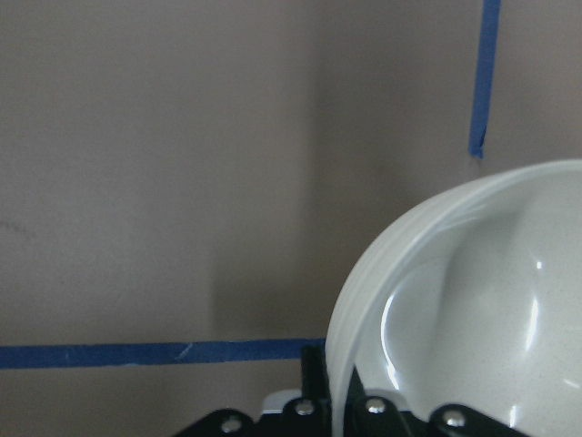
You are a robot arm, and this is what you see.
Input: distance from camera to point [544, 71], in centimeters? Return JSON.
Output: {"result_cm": 22.5}
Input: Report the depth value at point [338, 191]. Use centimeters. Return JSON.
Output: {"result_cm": 21.0}
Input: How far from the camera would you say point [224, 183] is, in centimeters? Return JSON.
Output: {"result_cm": 19.8}
